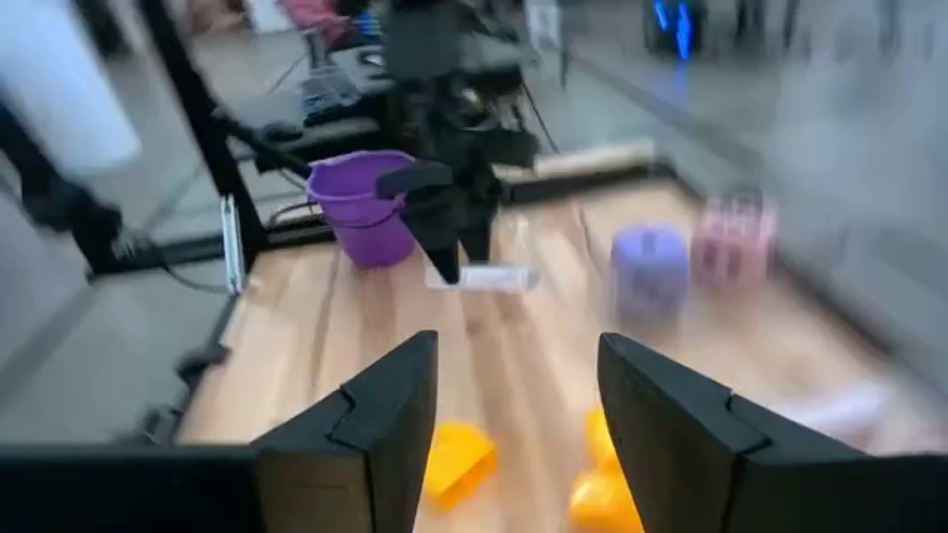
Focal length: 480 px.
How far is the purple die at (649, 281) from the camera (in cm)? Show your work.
Real size ≈ 10.5 cm
Edges: (649, 227), (649, 317)
Size in the image = 317 - 227 = 90 px
Depth = focal length · real size / size in the image = 480 · 10.5 / 90 = 56.0 cm
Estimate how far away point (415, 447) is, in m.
0.085
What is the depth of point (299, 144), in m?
1.059
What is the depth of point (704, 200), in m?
0.756
